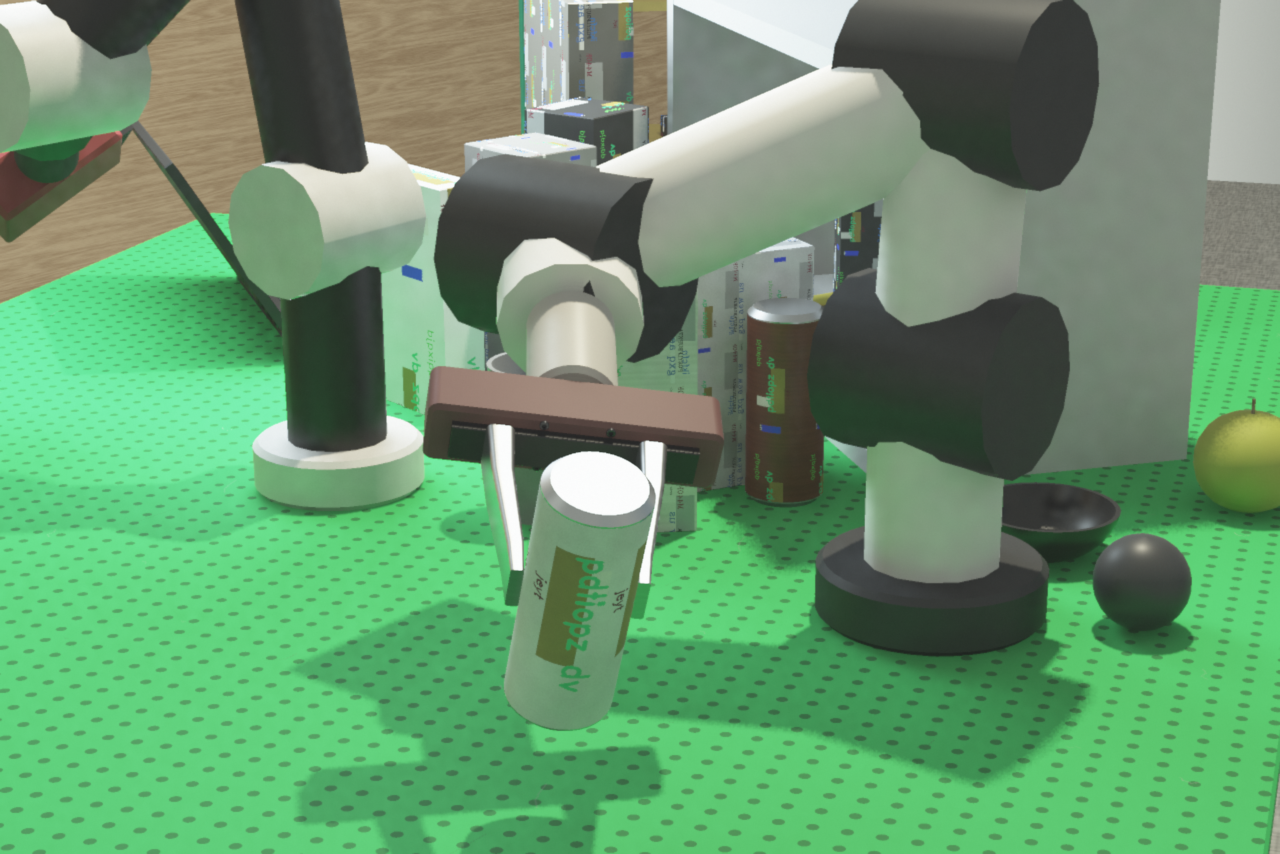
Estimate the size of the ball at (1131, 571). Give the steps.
True span ~ 5.5 cm
Opposite edges: (1107, 547), (1176, 616)
Span in pixels = sqrt((1176 - 1107)**2 + (616 - 547)**2) = 98 px
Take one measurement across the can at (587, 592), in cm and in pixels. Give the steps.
True span ~ 5.1 cm
Opposite edges: (523, 580), (633, 602)
Span in pixels = sqrt((633 - 523)**2 + (602 - 580)**2) = 112 px
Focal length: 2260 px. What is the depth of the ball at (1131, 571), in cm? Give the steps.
Depth = focal length * true span / span in pixels = 2260 * 5.5 / 98 = 126.8 cm
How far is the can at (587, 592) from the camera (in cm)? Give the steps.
Depth = focal length * true span / span in pixels = 2260 * 5.1 / 112 = 102.9 cm
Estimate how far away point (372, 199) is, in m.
1.48
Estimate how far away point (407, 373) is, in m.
1.72
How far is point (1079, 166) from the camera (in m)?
1.52
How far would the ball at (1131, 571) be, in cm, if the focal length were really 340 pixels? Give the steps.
Depth = focal length * true span / span in pixels = 340 * 5.5 / 98 = 19.1 cm
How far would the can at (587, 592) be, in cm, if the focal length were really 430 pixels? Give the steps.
Depth = focal length * true span / span in pixels = 430 * 5.1 / 112 = 19.6 cm
